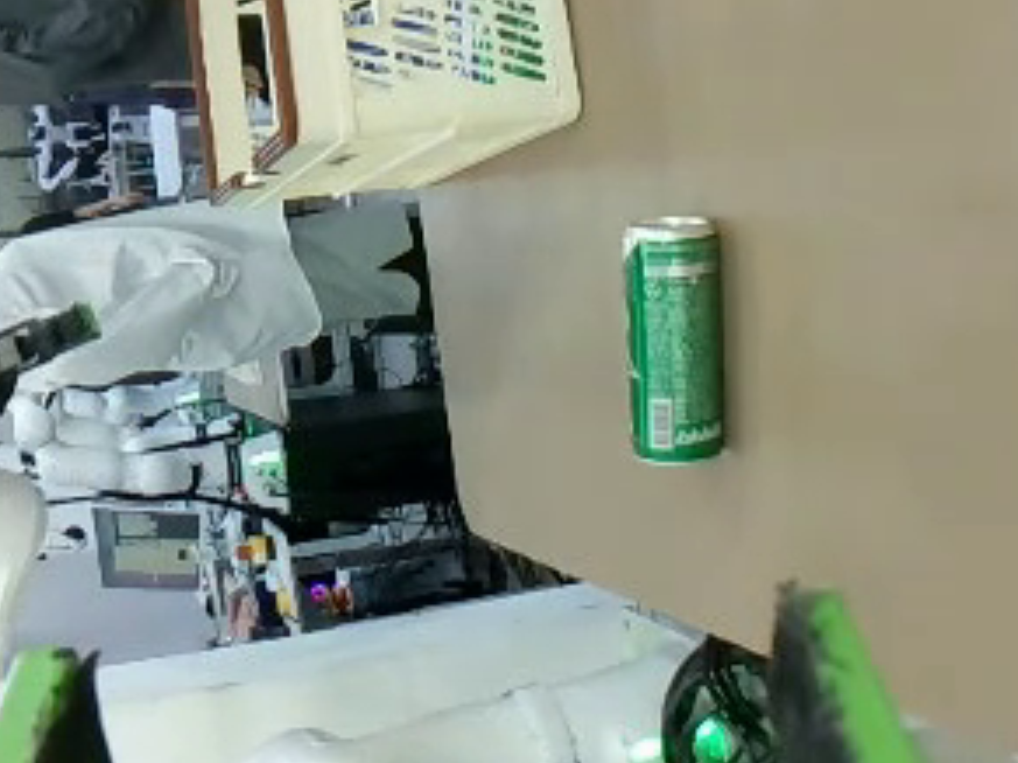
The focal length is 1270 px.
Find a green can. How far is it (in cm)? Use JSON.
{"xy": [673, 257], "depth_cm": 66.3}
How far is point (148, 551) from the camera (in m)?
3.575
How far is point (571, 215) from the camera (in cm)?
87.9
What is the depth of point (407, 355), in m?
3.622
